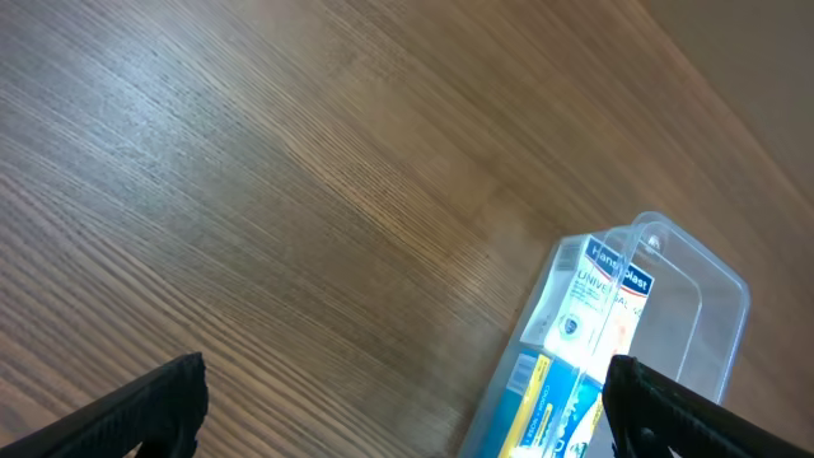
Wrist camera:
Q1. How far left or right should I steer the arm to line up with the container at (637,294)?
A1. 198 mm right

Q2. the depth at the container?
A2. Approx. 355 mm

